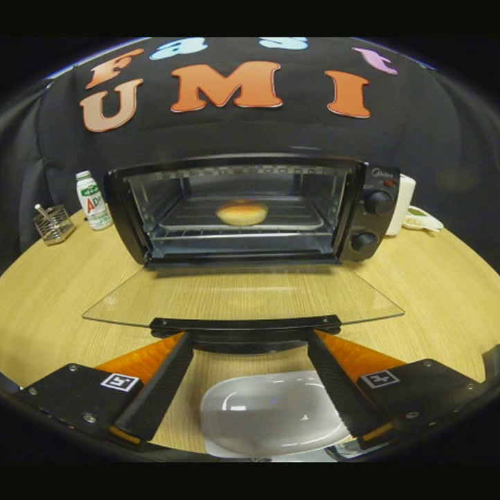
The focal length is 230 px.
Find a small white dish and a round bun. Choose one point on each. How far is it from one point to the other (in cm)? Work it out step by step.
Small white dish: at (422, 221), depth ~ 50.9 cm
Round bun: at (242, 213), depth ~ 30.4 cm
Difference in the image plane ~ 51.7 cm
Depth difference = 50.9 - 30.4 = 20.5 cm
Straight-line distance = sqrt(difference in the image plane**2 + depth difference**2) = sqrt(51.7**2 + 20.5**2) = 55.6 cm
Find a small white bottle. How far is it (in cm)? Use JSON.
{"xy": [93, 201], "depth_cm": 44.2}
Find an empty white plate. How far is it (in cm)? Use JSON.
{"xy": [271, 416], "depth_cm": 16.2}
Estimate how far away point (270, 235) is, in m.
0.322
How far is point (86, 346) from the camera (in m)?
0.224
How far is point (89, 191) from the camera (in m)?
0.421
